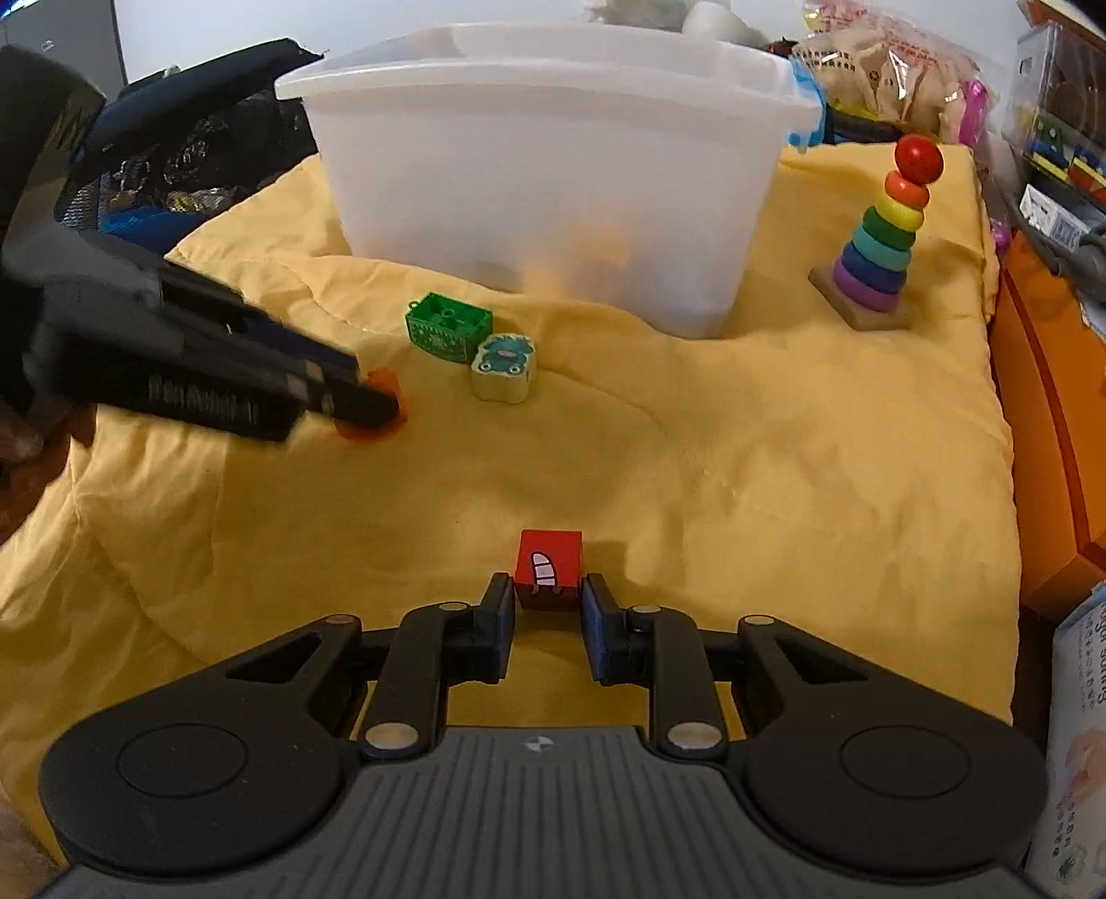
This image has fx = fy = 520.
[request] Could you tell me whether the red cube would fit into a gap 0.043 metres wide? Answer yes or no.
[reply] yes
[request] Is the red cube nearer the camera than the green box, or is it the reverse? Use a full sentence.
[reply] From the camera's viewpoint, the closer of the red cube and the green box is the red cube.
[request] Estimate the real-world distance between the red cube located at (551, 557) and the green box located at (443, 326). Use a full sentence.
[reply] From the red cube located at (551, 557) to the green box located at (443, 326) it is 0.128 metres.
